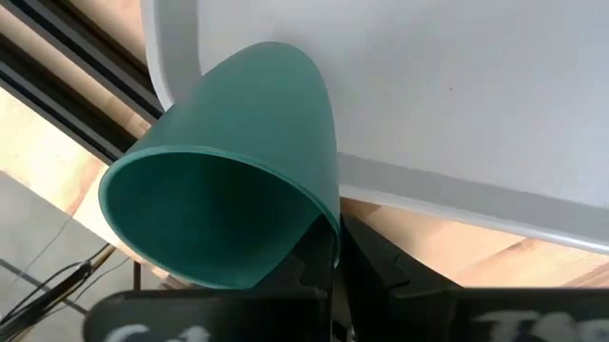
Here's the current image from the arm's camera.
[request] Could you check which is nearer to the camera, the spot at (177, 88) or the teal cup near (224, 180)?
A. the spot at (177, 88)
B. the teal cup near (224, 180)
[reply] B
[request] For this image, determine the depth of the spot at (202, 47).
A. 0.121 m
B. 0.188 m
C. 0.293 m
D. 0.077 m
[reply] B
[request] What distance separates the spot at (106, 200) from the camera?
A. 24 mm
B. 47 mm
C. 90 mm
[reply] C
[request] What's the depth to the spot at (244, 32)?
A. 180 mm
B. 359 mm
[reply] A
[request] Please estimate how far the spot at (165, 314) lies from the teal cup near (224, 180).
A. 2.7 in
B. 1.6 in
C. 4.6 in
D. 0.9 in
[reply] C
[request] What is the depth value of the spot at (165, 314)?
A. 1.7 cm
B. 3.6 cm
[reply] B
